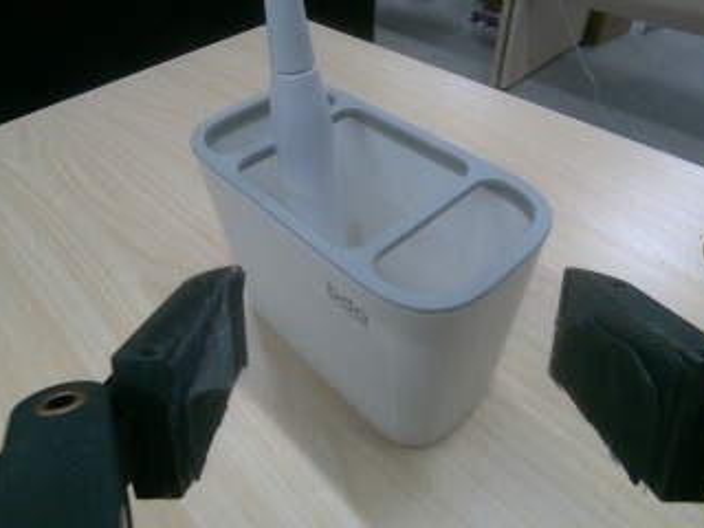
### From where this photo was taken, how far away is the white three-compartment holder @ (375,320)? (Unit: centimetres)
15.5

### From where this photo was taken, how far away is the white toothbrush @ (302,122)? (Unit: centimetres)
17.3

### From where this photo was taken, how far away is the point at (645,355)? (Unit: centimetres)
7.3

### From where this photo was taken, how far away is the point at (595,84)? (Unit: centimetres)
175.8

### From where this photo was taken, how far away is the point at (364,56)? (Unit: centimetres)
50.2

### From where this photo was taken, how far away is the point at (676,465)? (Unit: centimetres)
6.8

